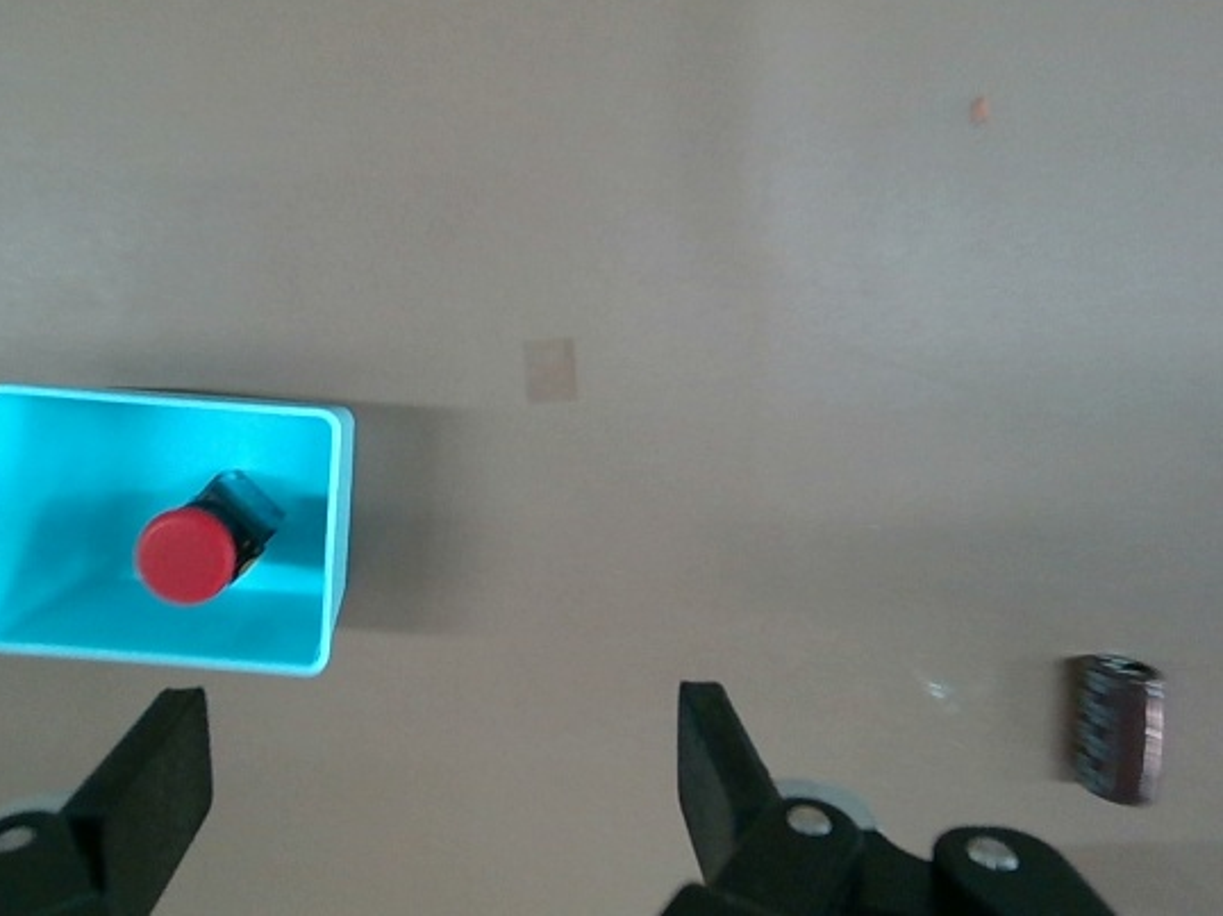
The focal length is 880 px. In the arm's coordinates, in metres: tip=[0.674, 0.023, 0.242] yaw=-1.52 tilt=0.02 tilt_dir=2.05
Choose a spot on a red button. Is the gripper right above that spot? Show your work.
Red button: pixel (185, 546)
Where the gripper would land: (491, 462)
Gap right in the picture ≈ -0.115 m
Gap up in the picture ≈ -0.016 m
Picture right, in the arm's axes = (cos(yaw), sin(yaw)) = (cos(-1.52), sin(-1.52)) = (0.051, -0.999)
Picture up, in the arm's axes = (-sin(yaw), cos(yaw)) = (0.999, 0.051)
Move = gap right · picture right + gap up · picture up = -0.115 · (0.051, -0.999) + (-0.016) · (0.999, 0.051) = (-0.022, 0.114) m
Goal = tip + move = (0.674, 0.023) + (-0.022, 0.114) = (0.652, 0.137) m
Distance to move = √((-0.022)² + 0.114²) = 0.116 m
Lined up (within 0.02 m)? 0.116 ≥ 0.02, so no
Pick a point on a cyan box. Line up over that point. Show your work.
Cyan box: pixel (78, 467)
Where the gripper would land: (491, 462)
Gap right in the picture ≈ -0.188 m
Gap up in the picture ≈ 0.003 m
Picture right, in the arm's axes = (cos(yaw), sin(yaw)) = (cos(-1.52), sin(-1.52)) = (0.051, -0.999)
Picture up, in the arm's axes = (-sin(yaw), cos(yaw)) = (0.999, 0.051)
Move = gap right · picture right + gap up · picture up = -0.188 · (0.051, -0.999) + 0.003 · (0.999, 0.051) = (-0.007, 0.188) m
Goal = tip + move = (0.674, 0.023) + (-0.007, 0.188) = (0.667, 0.211) m
Distance to move = √((-0.007)² + 0.188²) = 0.188 m
Lined up to begin with (within 0.02 m)? 0.188 ≥ 0.02, so no
